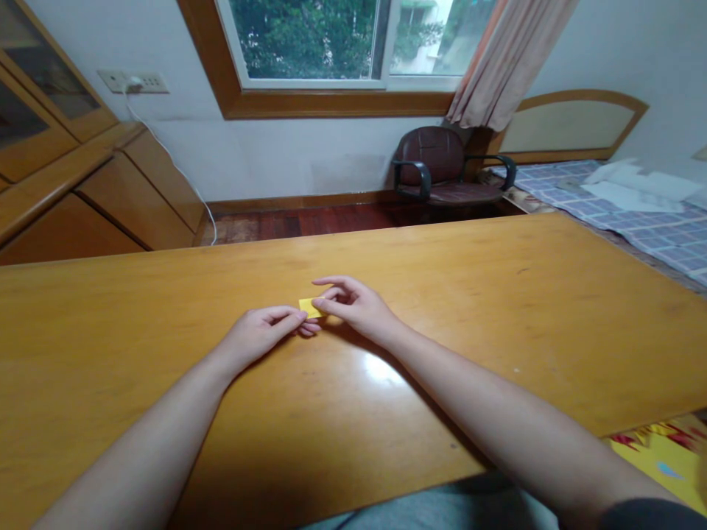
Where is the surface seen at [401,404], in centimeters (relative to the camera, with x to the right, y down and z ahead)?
(5.9, 23.0, 28.8)

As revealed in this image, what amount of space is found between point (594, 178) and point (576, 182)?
0.131m

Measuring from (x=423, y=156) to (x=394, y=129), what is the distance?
0.268 metres

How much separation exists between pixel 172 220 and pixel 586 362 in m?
1.608

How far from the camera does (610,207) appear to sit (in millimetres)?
1260

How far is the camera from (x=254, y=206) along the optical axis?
1688 mm

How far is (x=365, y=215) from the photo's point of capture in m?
1.752

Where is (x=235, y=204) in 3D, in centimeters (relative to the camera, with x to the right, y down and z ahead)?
(-87.7, -59.4, 166.8)

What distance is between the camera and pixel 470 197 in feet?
4.217

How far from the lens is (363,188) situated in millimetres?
1725

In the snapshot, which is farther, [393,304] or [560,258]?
[560,258]

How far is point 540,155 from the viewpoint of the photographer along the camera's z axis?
1.593 metres

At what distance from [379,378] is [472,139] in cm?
186.4

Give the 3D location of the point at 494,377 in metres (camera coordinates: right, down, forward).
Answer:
(0.155, 0.166, 0.262)

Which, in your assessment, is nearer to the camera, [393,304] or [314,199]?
[393,304]

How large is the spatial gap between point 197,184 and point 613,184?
102.75 inches

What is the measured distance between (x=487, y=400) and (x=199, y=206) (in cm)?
180.2

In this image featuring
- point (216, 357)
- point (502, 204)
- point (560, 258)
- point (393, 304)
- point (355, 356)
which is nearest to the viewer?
point (216, 357)

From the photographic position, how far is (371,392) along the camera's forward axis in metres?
0.294

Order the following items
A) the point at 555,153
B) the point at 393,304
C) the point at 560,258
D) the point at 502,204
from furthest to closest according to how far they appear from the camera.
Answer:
the point at 555,153, the point at 502,204, the point at 560,258, the point at 393,304

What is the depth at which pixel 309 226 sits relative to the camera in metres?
1.618

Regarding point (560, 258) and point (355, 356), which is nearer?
point (355, 356)

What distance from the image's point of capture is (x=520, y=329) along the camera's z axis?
0.367 metres
